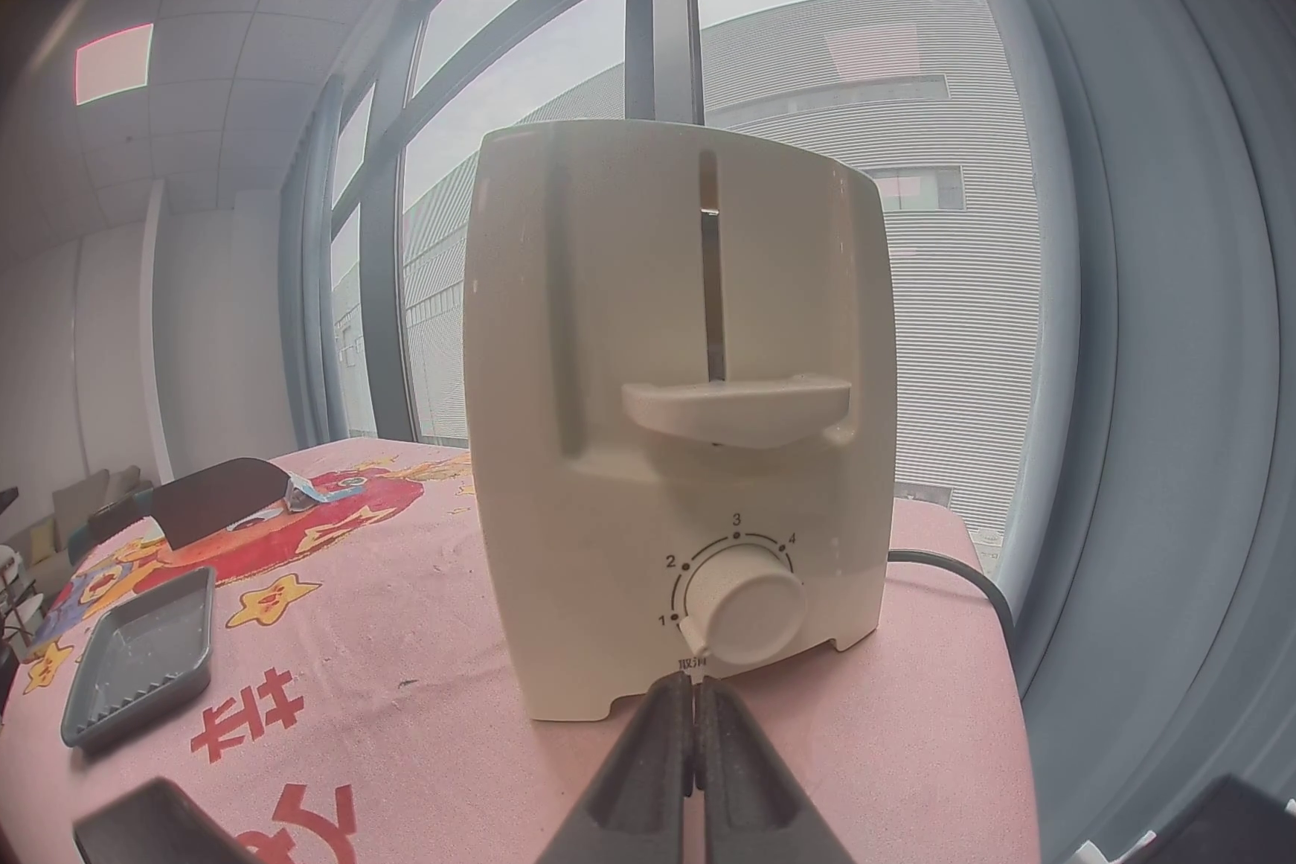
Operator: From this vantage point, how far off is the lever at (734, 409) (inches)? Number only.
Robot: 2.8
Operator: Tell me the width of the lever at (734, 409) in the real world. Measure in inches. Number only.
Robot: 0.5
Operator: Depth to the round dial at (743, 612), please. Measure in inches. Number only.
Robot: 3.5
